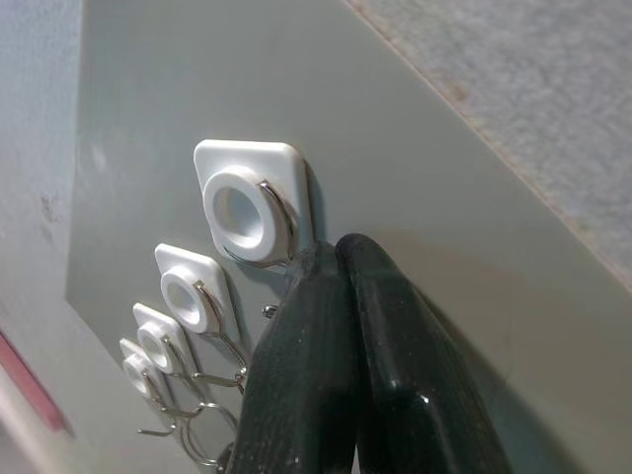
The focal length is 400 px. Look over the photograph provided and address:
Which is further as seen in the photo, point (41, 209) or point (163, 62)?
point (41, 209)

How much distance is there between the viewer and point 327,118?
0.310ft

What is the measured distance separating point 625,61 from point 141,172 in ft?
0.51

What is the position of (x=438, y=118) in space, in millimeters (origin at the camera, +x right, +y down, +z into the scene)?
(26, -23, 82)

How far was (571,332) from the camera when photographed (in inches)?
3.23

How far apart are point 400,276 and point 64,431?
26.13 inches

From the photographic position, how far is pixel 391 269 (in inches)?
3.03

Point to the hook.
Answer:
(247, 207)

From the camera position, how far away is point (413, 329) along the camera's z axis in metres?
0.06

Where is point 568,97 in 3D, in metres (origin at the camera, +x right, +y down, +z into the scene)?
(0.045, -0.024, 0.070)

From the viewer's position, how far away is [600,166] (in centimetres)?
7.1

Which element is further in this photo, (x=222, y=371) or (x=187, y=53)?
(x=222, y=371)

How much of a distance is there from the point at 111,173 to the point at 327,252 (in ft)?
0.44

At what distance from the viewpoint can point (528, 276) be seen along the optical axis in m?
0.08

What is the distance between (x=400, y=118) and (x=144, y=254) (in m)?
0.15

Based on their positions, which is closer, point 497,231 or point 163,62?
point 497,231

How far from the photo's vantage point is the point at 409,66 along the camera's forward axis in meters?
0.08

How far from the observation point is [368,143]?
91 millimetres
